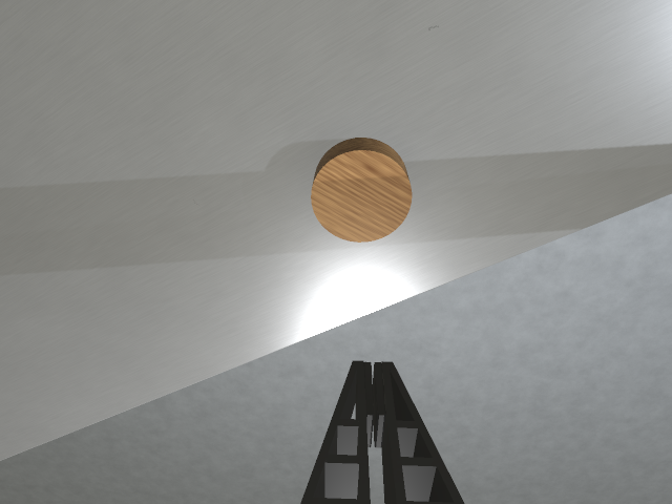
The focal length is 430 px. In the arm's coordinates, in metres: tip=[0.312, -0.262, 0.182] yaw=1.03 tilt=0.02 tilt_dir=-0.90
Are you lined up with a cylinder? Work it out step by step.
Cylinder: pixel (361, 190)
Spot straight below the gripper: (364, 203)
Error right in the image ≈ -0.002 m
Error up in the image ≈ 0.008 m
Image right, in the arm's axes = (cos(yaw), sin(yaw)) = (cos(1.03), sin(1.03)) = (0.515, 0.857)
Image up, in the arm's axes = (-sin(yaw), cos(yaw)) = (-0.857, 0.515)
Move = error right * image right + error up * image up = -0.002 * (0.515, 0.857) + 0.008 * (-0.857, 0.515) = (-0.008, 0.002) m
Goal = tip + move = (0.312, -0.262) + (-0.008, 0.002) = (0.304, -0.260) m
Length of the move = sqrt((-0.008)^2 + 0.002^2) = 0.008 m
Lined up (within 0.02 m)? 0.008 < 0.02, so yes
